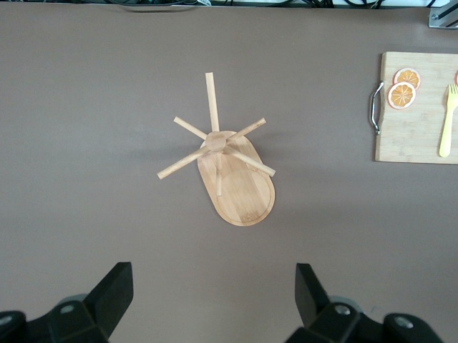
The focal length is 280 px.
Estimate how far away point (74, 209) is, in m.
0.624
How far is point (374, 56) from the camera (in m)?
0.611
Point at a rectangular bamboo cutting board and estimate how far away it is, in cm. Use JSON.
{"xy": [411, 130], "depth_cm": 60.9}
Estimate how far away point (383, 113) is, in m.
0.606
